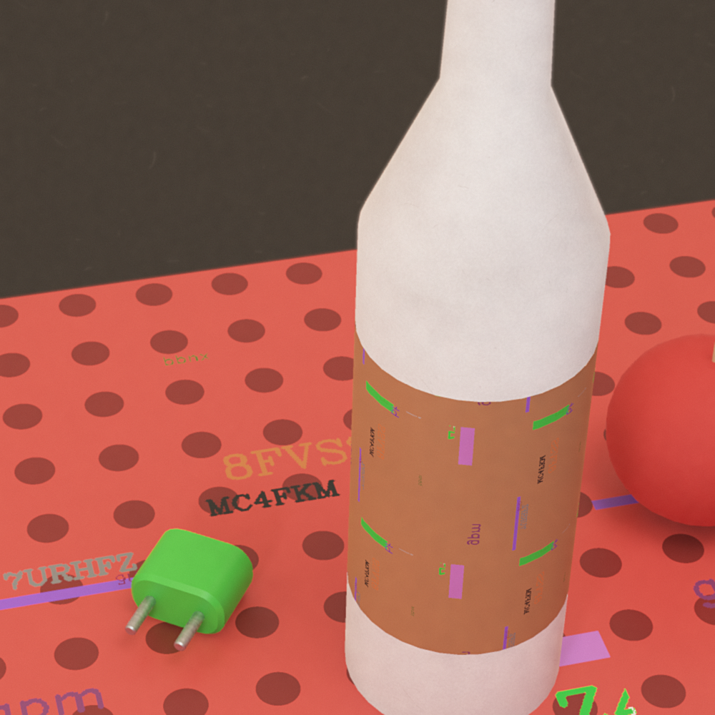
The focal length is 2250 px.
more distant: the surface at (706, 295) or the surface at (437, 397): surface at (706, 295)
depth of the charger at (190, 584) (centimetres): 79.0
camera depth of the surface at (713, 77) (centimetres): 279.8
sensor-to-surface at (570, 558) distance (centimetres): 75.3
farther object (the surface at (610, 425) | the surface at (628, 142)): surface at (628, 142)
